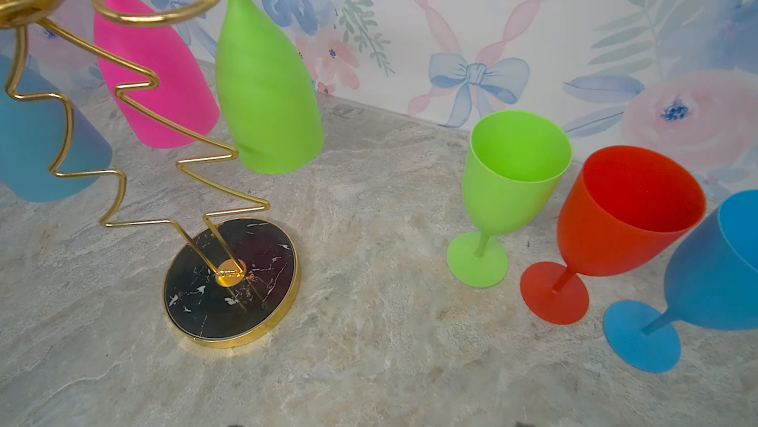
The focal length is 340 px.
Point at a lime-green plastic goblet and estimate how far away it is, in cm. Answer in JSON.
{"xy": [520, 149], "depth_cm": 31.6}
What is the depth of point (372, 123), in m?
0.560
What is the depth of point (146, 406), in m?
0.343
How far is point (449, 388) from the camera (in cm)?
34.1
